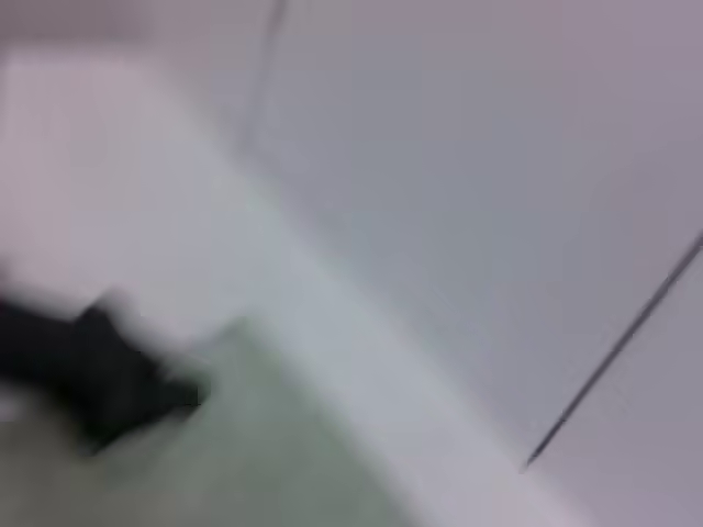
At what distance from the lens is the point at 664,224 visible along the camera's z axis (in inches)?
17.08

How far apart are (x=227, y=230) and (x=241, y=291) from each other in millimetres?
76

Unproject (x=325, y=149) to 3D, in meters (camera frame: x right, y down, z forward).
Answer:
(-0.031, -0.106, 0.614)

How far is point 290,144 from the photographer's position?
641 millimetres

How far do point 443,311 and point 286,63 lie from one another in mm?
275

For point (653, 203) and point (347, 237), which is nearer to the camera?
point (653, 203)

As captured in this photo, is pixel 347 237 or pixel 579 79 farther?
pixel 347 237

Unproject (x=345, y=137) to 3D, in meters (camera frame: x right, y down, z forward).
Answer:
(-0.012, -0.114, 0.595)

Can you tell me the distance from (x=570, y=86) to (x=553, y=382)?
0.714ft

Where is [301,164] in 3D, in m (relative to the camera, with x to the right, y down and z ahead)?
(-0.055, -0.097, 0.637)

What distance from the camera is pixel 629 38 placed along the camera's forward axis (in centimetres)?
42.4

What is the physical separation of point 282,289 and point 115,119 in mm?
259

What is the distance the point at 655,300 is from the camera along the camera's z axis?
448 millimetres

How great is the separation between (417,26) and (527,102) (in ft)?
0.37

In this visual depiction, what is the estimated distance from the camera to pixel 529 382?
52.1 cm

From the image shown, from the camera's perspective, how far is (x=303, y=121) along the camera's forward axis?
0.62m

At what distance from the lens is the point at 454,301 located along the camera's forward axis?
0.55 m

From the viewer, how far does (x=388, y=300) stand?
1.907 ft

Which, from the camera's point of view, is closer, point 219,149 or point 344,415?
point 344,415

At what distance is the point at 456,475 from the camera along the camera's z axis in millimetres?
453

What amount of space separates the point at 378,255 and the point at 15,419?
0.32 metres
